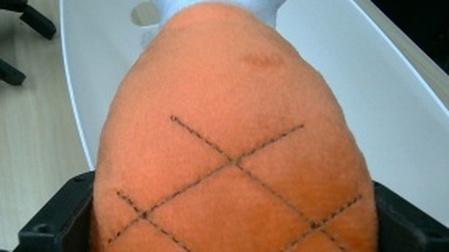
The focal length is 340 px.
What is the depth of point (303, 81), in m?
0.07
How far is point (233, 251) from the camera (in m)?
0.06
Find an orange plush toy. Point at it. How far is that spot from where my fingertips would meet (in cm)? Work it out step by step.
Where the fingertips would meet: pixel (213, 186), depth ≈ 11.2 cm
Orange plush toy: pixel (234, 238), depth ≈ 6.5 cm
Forward = object depth − fingertip depth = 6.5 − 11.2 = -4.7 cm
Right of the fingertips ≈ 0.0 cm
Down from the fingertips ≈ 0.7 cm
Straight-line distance = √(forward² + right² + down²) = √((-4.7)² + 0.0² + 0.7²) = 4.8 cm
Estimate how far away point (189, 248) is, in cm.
6.4
